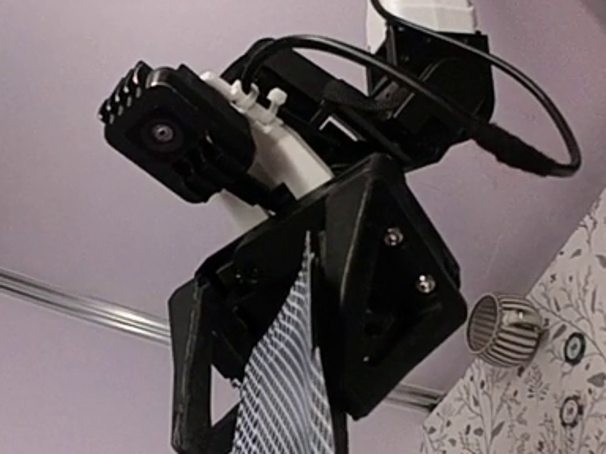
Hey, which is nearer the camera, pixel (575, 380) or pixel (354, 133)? Pixel (354, 133)
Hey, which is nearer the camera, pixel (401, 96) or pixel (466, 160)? Pixel (401, 96)
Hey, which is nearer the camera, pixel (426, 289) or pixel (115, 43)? Pixel (426, 289)
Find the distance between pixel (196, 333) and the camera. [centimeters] Approx. 18.9 cm
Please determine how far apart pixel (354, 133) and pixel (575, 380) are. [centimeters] Approx. 45.3 cm
